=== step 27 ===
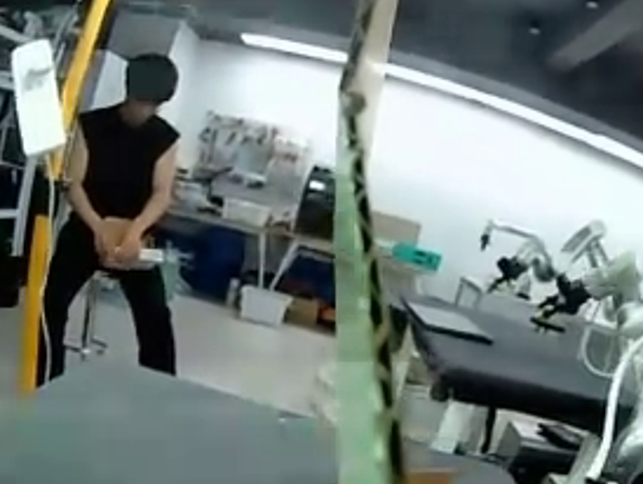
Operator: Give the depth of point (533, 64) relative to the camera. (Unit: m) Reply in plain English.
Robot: Point (533, 64) lies at roughly 4.38m from the camera.
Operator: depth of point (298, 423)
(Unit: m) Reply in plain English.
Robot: The camera's distance to point (298, 423) comes out to 0.67m.
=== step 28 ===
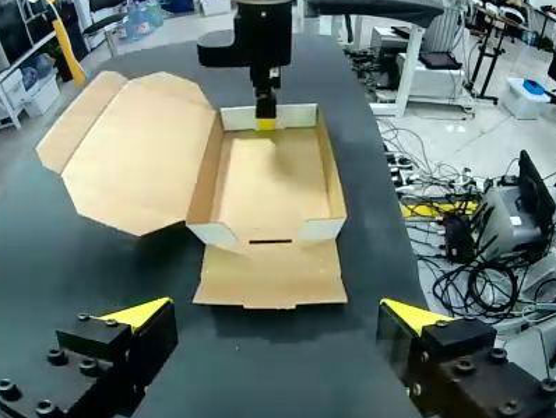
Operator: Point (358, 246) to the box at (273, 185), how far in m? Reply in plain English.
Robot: A string stretched from point (358, 246) to the box at (273, 185) would measure 0.13m.
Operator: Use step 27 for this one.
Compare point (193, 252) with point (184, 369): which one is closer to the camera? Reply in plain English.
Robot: Of point (193, 252) and point (184, 369), the one in front from the camera's view is point (184, 369).
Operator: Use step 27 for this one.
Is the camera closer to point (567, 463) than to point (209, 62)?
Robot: yes
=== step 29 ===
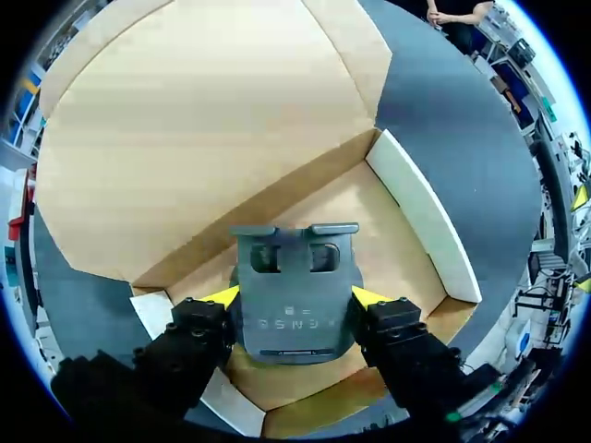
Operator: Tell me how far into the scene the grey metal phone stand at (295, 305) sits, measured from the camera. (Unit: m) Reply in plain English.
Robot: Looking through the camera, the grey metal phone stand at (295, 305) is about 0.09m away.
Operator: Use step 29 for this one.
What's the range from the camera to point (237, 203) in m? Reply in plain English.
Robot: In camera coordinates, point (237, 203) has a depth of 0.09m.
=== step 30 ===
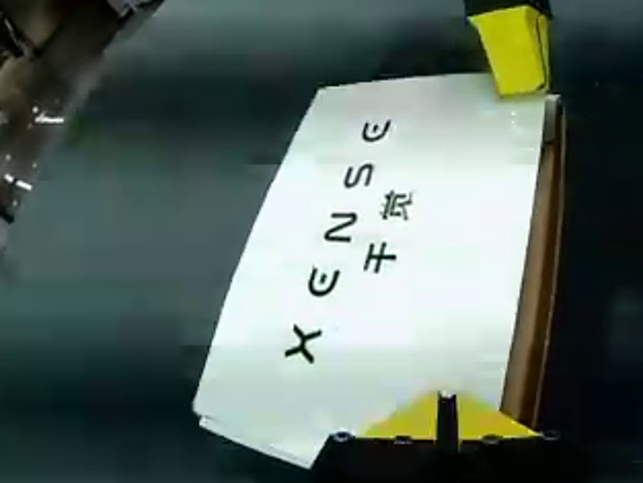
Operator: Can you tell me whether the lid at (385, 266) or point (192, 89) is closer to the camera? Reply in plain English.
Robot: Of the lid at (385, 266) and point (192, 89), the camera is closer to the lid at (385, 266).
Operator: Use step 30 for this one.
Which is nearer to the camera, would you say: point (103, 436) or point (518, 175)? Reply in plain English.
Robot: Measured from the camera, the closer of point (103, 436) and point (518, 175) is point (518, 175).
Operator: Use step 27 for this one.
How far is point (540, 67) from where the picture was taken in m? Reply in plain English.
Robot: From the lens, point (540, 67) is about 4.37m away.
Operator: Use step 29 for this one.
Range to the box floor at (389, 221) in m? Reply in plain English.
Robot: The range from the camera to the box floor at (389, 221) is 0.13m.
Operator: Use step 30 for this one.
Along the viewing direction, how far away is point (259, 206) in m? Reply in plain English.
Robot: The estimated depth of point (259, 206) from the camera is 0.28m.
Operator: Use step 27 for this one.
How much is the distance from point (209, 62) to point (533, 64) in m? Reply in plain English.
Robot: The distance of point (209, 62) from point (533, 64) is about 3.31m.
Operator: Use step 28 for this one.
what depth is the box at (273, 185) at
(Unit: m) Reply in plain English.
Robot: The estimated depth of the box at (273, 185) from the camera is 0.35m.
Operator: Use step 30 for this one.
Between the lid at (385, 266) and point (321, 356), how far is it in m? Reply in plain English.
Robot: The actual distance between point (321, 356) and the lid at (385, 266) is close to 0.04m.
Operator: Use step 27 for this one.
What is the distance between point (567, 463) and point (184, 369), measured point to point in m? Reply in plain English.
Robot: In the real scene, point (567, 463) and point (184, 369) are separated by 2.09m, point to point.
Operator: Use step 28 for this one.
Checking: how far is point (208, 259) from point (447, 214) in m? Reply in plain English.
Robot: The vector from point (208, 259) to point (447, 214) has a length of 1.11m.
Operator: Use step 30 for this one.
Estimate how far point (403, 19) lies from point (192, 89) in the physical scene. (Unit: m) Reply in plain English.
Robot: Measured point to point, point (192, 89) and point (403, 19) are 0.21m apart.
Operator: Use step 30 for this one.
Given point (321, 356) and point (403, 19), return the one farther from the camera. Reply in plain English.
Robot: Of point (321, 356) and point (403, 19), the more distant from the viewpoint is point (403, 19).
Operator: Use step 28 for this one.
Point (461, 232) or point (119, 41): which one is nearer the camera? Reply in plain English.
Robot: The nearer to the camera, of point (461, 232) and point (119, 41), is point (461, 232).
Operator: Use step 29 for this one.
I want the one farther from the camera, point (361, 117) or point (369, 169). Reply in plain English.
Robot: Between point (369, 169) and point (361, 117), the one that lies farther from the camera is point (369, 169).
